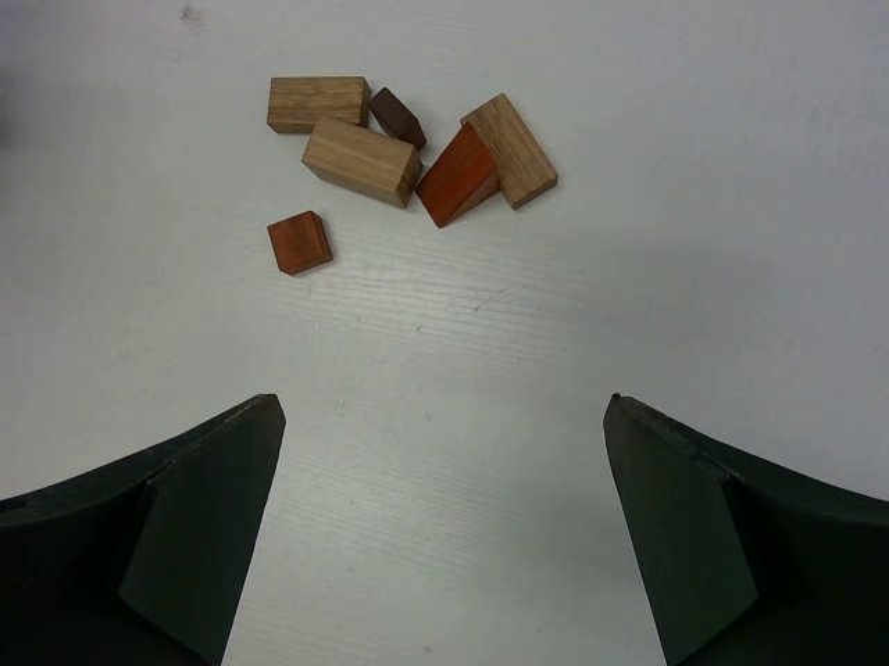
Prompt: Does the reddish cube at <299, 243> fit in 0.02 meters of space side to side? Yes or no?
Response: No.

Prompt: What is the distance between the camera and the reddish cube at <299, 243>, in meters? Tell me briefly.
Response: The camera is 0.319 meters from the reddish cube at <299, 243>.

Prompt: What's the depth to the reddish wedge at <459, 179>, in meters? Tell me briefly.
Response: Around 0.299 meters.

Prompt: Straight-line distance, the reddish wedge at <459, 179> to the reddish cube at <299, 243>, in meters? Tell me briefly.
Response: ~0.100 meters

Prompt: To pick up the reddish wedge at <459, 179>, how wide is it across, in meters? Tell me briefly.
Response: Approximately 0.034 meters.

